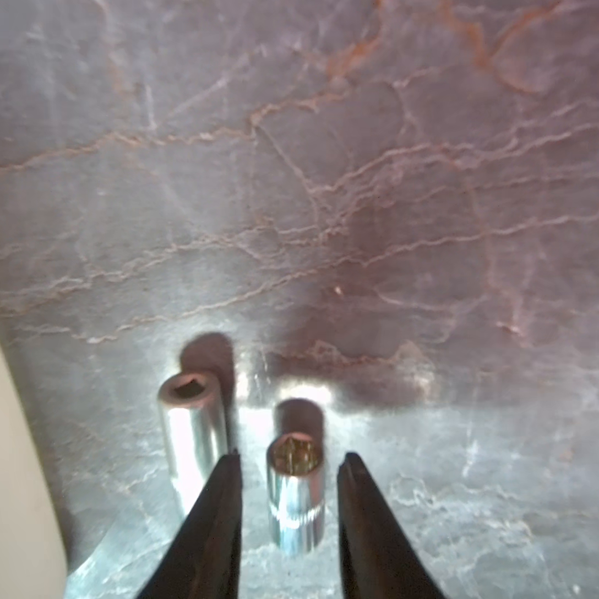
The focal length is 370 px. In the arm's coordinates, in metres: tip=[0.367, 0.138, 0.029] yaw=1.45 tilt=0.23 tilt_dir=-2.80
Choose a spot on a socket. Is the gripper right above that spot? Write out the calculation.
Socket: at (298, 510)
Where the gripper would land: (288, 465)
Error right in the picture ≈ 0.002 m
Error up in the picture ≈ -0.012 m
Picture right, in the arm's axes = (cos(yaw), sin(yaw)) = (cos(1.45), sin(1.45)) = (0.121, 0.993)
Picture up, in the arm's axes = (-sin(yaw), cos(yaw)) = (-0.993, 0.121)
Move = error right × picture right + error up × picture up = 0.002 × (0.121, 0.993) + (-0.012) × (-0.993, 0.121) = (0.012, 0.001) m
New position = tip + move = (0.367, 0.138) + (0.012, 0.001) = (0.379, 0.139) m
Length of the move = √(0.012² + 0.001²) = 0.012 m
Lined up (within 0.02 m)? 0.012 < 0.02, so yes
